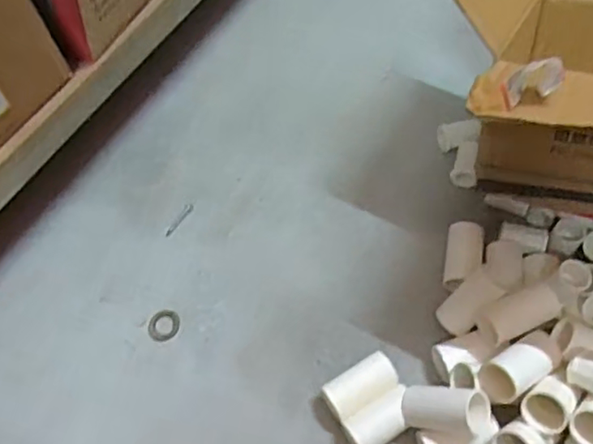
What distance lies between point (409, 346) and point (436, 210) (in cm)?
12.4

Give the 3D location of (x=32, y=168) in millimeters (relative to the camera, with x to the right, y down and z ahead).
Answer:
(-217, -44, 483)

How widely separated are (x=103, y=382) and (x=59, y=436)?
0.048 m

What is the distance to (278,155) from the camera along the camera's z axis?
0.564 meters

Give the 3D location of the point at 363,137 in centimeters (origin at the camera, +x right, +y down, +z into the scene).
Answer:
(6.4, -8.1, 56.1)

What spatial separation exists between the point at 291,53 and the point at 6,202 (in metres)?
0.316

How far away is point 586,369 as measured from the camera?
38.5 cm

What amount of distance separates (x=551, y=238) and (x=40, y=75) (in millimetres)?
421

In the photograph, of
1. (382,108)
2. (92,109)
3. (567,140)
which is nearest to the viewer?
(567,140)

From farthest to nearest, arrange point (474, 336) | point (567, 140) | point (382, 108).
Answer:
point (382, 108) → point (474, 336) → point (567, 140)

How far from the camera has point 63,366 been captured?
1.531 ft

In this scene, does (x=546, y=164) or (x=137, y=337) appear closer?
(x=546, y=164)

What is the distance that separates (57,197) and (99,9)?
0.173m

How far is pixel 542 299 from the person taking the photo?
42.8 cm

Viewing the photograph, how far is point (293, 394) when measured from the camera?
46.2 cm

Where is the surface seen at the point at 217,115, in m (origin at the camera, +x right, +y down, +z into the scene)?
(-0.080, -0.108, 0.595)

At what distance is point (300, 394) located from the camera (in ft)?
1.511

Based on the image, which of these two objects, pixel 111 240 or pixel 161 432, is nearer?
pixel 161 432

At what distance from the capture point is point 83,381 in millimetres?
462

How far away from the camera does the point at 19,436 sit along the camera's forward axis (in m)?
0.442

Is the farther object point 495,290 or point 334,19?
point 334,19

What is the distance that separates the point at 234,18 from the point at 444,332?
41.0cm

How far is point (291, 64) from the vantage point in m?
0.614
